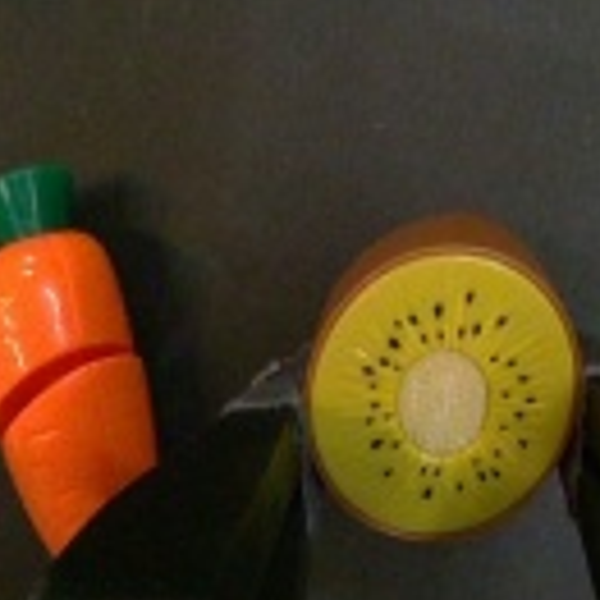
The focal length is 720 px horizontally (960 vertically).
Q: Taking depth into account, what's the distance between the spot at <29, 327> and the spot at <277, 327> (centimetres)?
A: ~5.5 cm
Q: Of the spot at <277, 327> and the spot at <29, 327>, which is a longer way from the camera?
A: the spot at <277, 327>
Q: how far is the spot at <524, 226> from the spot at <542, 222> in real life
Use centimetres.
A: ~0.5 cm
